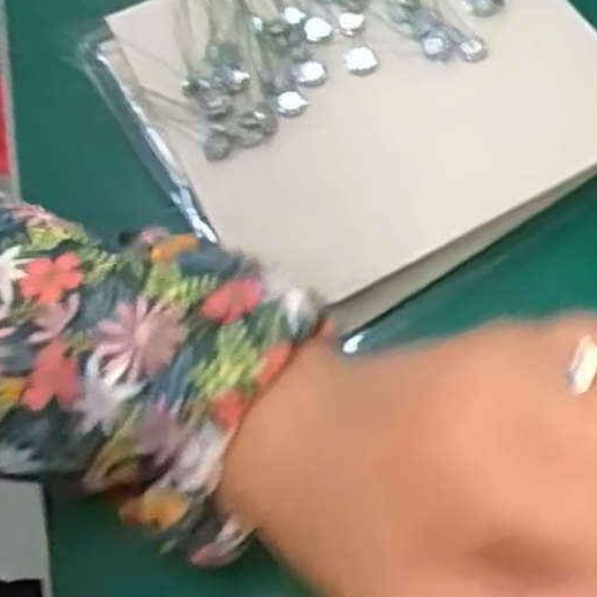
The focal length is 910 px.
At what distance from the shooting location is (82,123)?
57.3cm

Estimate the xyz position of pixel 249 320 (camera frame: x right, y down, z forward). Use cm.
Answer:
(-1.3, 0.5, 26.6)

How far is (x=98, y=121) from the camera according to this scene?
1.874 feet

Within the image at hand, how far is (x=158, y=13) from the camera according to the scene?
1.425ft

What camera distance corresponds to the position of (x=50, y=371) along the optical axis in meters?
0.289

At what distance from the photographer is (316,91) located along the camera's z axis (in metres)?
0.401

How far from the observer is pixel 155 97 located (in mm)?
415

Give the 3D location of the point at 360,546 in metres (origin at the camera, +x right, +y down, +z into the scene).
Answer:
(0.016, 0.058, 0.229)

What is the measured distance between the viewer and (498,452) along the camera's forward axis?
0.210 m

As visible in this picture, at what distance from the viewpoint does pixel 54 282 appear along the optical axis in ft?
1.005

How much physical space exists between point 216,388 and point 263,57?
0.657 feet

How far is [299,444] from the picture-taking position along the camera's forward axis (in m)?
0.243

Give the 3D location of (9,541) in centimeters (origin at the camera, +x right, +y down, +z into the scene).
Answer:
(-16.8, 14.2, 62.3)
